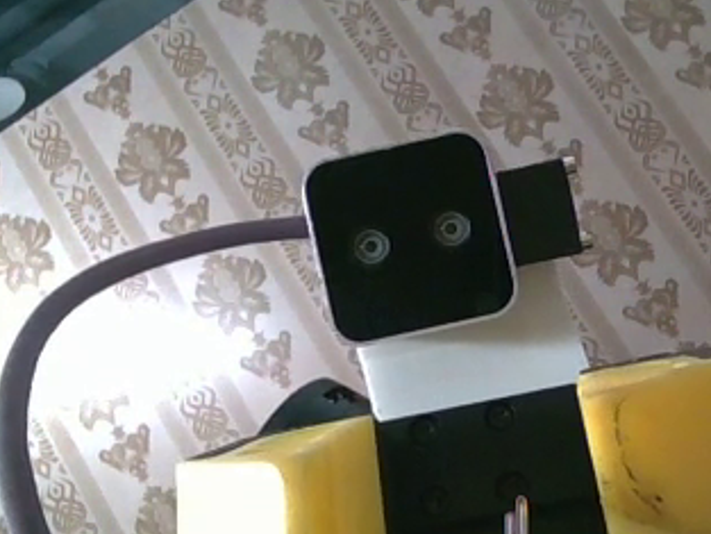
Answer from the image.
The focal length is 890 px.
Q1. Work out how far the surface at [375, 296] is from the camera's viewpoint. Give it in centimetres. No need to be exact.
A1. about 19 centimetres

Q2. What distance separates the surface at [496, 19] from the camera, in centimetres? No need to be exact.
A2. about 73 centimetres

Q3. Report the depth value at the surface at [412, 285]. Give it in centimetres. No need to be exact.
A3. about 19 centimetres

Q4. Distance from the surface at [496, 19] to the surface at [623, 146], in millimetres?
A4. about 151 millimetres

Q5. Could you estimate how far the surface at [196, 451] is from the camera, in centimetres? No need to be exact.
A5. about 75 centimetres

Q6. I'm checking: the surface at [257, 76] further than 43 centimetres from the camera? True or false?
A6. true

